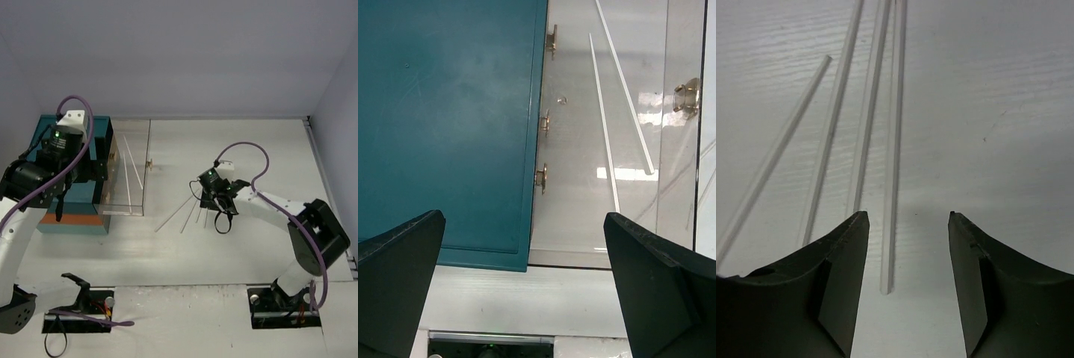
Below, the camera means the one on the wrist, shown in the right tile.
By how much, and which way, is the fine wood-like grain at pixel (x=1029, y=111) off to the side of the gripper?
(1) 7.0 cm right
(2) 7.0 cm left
1
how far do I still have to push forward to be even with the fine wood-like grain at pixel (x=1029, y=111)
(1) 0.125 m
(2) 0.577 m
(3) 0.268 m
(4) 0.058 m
4
